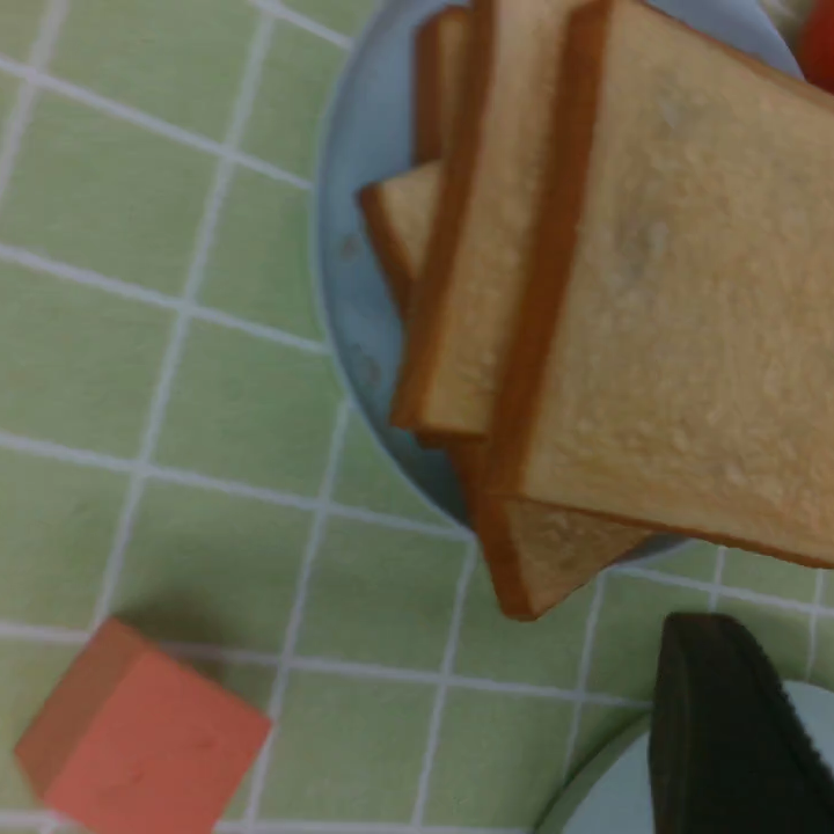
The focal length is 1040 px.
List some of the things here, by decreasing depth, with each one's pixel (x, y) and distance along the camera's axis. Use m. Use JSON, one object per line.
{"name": "gray oval plate", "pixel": [367, 129], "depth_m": 0.275}
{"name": "bread slice", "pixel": [441, 42], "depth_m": 0.274}
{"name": "bread slice", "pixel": [536, 556], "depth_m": 0.265}
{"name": "bread slice", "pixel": [397, 212], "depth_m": 0.253}
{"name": "red cube", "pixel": [131, 739], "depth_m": 0.215}

